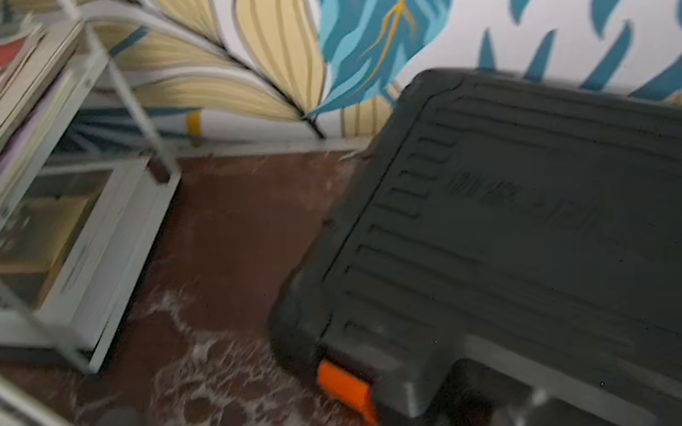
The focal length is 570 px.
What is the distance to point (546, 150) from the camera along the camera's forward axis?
1.413 ft

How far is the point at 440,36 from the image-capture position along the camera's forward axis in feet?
1.693

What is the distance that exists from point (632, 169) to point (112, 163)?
47.7 centimetres

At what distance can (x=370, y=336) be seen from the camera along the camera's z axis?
383 mm

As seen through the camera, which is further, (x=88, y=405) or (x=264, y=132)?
(x=264, y=132)

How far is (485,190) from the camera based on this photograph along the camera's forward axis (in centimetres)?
42.5

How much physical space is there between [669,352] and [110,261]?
435 millimetres

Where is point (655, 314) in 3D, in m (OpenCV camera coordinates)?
(0.177, 0.050, 0.347)

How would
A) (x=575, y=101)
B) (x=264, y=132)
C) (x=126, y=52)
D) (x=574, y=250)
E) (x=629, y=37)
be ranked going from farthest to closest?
(x=264, y=132) > (x=126, y=52) > (x=629, y=37) > (x=575, y=101) > (x=574, y=250)

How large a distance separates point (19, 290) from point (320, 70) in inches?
13.31

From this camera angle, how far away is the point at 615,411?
0.329m

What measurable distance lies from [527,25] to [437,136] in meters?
0.130

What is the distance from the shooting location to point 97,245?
1.727ft

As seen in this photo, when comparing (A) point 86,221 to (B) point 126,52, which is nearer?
(A) point 86,221

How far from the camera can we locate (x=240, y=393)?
47.3cm

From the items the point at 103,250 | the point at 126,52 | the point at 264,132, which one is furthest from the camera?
the point at 264,132

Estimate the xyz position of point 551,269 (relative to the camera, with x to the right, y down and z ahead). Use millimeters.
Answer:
(131, 29, 378)

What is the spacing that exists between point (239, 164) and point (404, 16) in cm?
23.5

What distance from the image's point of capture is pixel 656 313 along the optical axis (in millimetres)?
347

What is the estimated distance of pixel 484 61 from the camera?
20.81 inches

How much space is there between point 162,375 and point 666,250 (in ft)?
1.263

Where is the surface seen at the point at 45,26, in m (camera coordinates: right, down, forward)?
(-0.258, -0.152, 0.470)
